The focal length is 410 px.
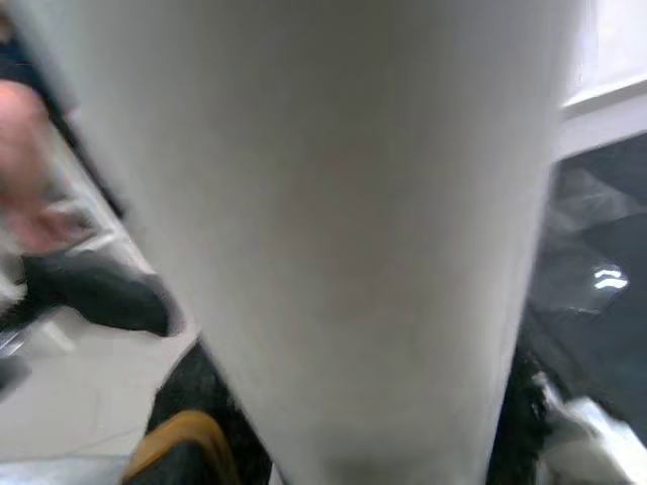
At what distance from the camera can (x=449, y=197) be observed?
0.150 feet

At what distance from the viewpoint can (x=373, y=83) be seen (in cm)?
4.2

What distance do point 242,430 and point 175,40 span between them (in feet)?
0.18

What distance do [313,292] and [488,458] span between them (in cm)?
4.1

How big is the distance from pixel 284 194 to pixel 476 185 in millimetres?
22

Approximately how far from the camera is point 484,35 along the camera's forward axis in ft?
0.13

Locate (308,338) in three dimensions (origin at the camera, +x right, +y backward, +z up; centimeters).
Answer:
(-0.2, -5.6, -1.4)

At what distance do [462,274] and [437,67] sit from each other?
0.081 ft

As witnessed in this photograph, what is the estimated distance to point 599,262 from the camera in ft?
0.72

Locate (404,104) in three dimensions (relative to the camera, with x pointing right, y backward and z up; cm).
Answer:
(0.8, -4.2, 1.4)

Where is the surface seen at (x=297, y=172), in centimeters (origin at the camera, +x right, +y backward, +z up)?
(-0.3, -4.5, 0.7)

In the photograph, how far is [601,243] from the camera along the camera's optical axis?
22.7cm

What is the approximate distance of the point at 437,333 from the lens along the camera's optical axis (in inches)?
2.16

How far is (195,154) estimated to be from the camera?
0.147 feet

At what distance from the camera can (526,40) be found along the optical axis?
1.62 inches

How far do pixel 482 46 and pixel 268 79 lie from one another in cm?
2.2

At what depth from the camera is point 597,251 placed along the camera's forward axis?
224 mm

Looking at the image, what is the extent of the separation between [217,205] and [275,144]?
0.01 m
